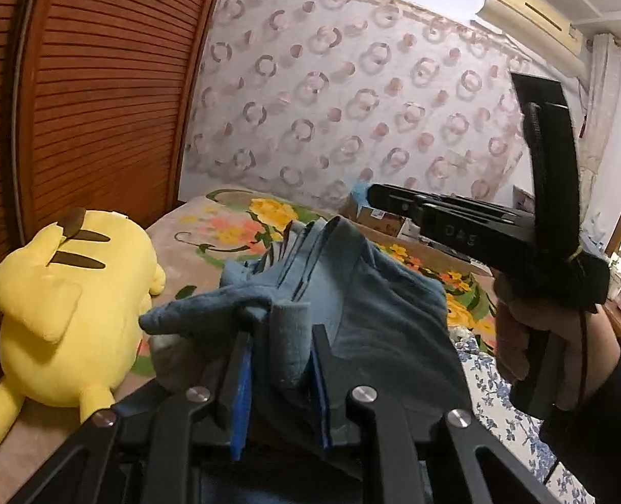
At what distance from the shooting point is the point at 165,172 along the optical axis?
99.4cm

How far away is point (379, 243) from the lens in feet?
4.34

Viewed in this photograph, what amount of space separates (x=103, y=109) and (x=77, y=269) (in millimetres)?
407

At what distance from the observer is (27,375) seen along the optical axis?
231 mm

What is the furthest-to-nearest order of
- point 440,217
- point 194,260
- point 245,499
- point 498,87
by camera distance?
point 498,87
point 194,260
point 440,217
point 245,499

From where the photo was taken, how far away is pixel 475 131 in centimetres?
177.6

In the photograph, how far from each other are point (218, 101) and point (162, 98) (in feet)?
3.73

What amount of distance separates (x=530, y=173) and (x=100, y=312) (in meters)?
2.55

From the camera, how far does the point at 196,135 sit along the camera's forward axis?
74.93 inches

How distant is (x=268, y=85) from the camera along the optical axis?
1748mm

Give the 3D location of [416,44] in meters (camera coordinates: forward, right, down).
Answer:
(1.574, 0.697, -1.298)

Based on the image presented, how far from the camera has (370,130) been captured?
1861mm

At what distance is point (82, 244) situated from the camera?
405mm

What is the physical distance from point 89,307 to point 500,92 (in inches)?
92.67

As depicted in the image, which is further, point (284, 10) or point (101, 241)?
point (284, 10)

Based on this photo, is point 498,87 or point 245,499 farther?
point 498,87

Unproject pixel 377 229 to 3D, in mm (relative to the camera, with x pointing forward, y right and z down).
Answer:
(1859, 404, -136)

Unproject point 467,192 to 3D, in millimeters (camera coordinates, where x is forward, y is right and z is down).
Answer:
(1958, 1099, -413)

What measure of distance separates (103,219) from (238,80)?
1.63 m

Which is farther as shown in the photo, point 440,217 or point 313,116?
point 313,116

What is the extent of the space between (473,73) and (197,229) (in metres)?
1.94

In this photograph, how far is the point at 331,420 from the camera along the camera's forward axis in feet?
0.23

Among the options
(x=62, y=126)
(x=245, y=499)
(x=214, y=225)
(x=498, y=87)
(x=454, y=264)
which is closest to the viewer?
(x=245, y=499)
